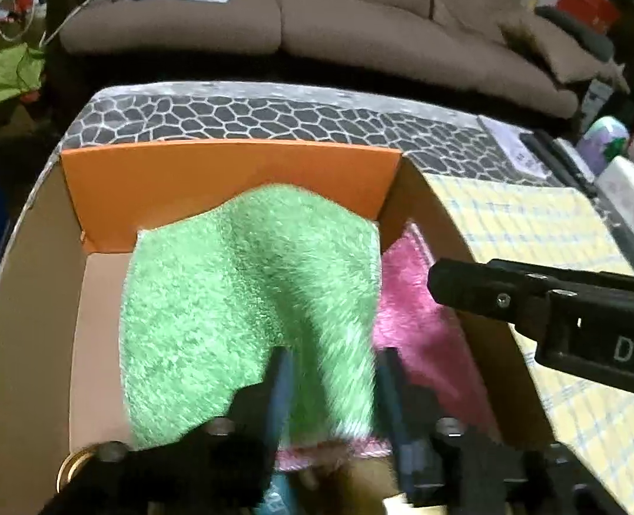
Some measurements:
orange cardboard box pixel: column 230, row 180
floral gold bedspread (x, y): floral gold bedspread not found
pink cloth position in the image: column 413, row 309
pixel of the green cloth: column 242, row 298
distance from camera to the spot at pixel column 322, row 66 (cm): 88.7
